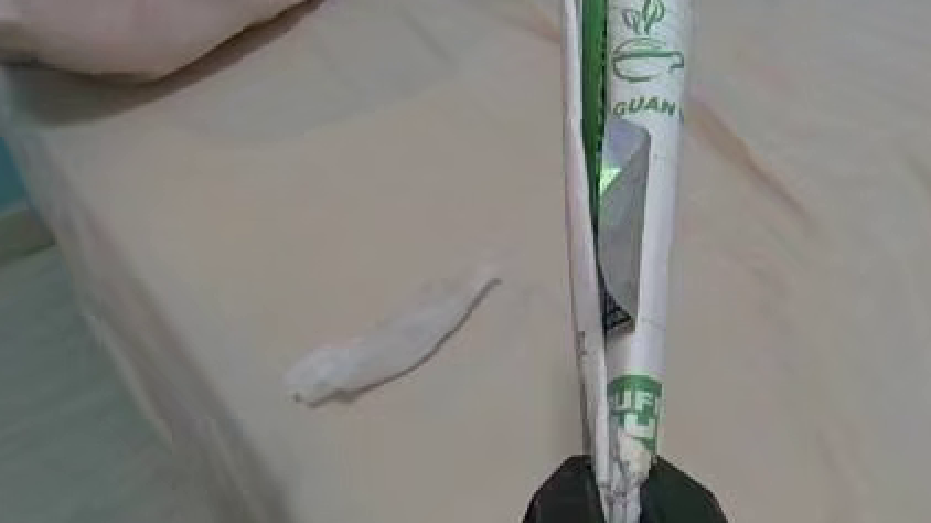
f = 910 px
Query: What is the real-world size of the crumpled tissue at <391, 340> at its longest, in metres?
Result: Somewhere around 0.107 metres.
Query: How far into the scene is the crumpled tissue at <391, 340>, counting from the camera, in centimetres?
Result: The camera is 48.0 centimetres from the crumpled tissue at <391, 340>.
